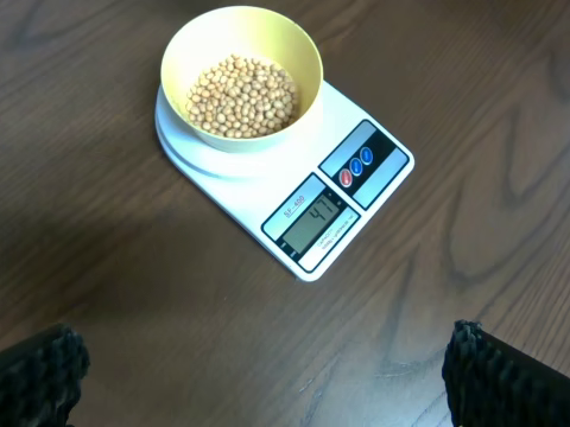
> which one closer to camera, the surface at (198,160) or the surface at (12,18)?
the surface at (198,160)
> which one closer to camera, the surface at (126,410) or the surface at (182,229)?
the surface at (126,410)
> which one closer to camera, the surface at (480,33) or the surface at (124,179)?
the surface at (124,179)
